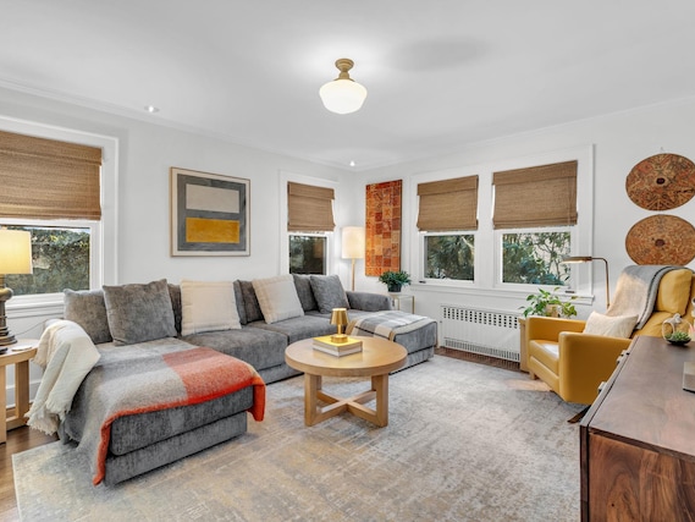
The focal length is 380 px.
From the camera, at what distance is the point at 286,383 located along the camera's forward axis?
3365 mm

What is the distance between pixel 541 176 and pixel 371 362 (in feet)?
9.14

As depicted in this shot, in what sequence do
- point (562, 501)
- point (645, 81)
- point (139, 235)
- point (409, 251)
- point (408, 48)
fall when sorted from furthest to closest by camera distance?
point (409, 251) → point (139, 235) → point (645, 81) → point (408, 48) → point (562, 501)

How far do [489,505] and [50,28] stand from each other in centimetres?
342

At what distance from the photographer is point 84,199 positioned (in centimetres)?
314

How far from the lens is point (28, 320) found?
2887 mm

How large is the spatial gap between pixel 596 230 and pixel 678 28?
1816mm

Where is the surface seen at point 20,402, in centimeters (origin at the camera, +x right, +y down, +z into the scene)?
(-223, 97, 251)

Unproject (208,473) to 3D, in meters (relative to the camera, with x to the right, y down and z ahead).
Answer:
(-0.74, 1.13, 1.98)

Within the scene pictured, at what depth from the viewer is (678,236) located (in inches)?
124

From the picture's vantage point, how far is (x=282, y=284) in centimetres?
413

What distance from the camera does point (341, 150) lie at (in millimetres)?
4703

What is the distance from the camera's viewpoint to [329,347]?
2.62 meters

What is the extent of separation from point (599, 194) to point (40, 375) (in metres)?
5.08

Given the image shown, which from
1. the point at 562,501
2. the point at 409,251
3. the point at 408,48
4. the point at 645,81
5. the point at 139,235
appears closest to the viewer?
the point at 562,501

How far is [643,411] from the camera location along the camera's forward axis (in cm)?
105

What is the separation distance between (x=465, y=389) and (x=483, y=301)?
54.3 inches

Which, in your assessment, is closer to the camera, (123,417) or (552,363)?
(123,417)

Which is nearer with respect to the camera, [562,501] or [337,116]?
[562,501]

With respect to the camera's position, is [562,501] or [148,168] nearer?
[562,501]

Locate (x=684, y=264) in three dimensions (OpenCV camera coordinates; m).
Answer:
(2.76, 0.03, 3.14)

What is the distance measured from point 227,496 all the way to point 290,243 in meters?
3.39

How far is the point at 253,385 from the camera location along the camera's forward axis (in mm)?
2364
